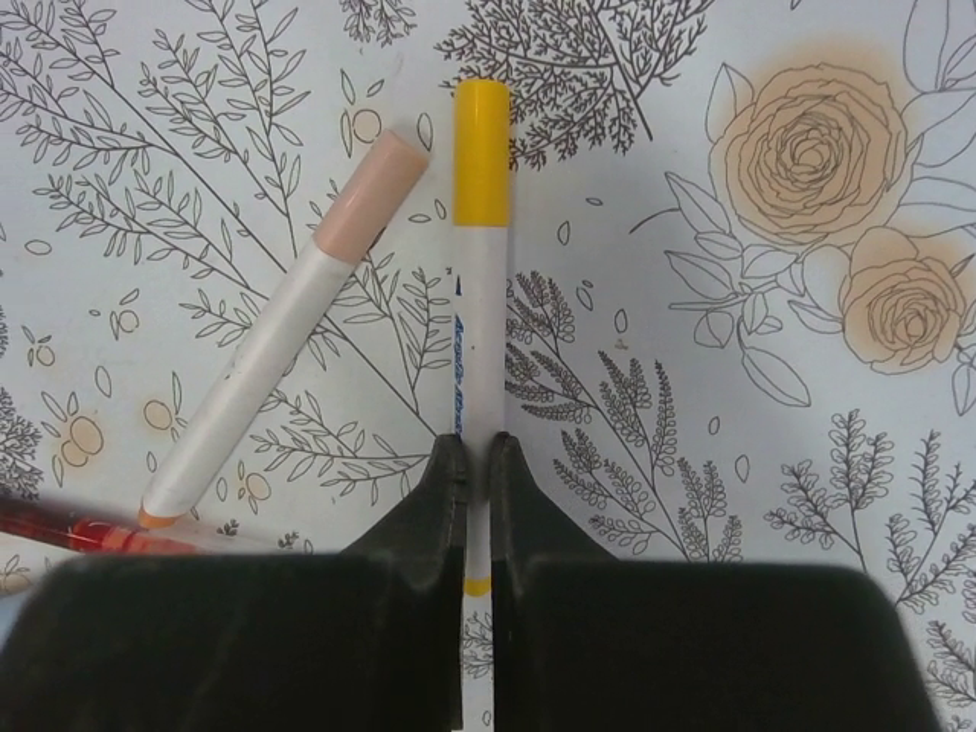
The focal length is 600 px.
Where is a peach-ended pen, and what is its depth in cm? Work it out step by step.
Location: (394, 166)
Edges: (256, 321), (297, 350)
Apparent size = sqrt((297 - 256)^2 + (350 - 321)^2) = 50 px
True size: about 1.2 cm
Distance from the camera = focal length * true size / apparent size = 600 * 1.2 / 50 = 14.4 cm
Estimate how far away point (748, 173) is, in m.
0.132
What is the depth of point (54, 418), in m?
0.168
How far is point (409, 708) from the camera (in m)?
0.051
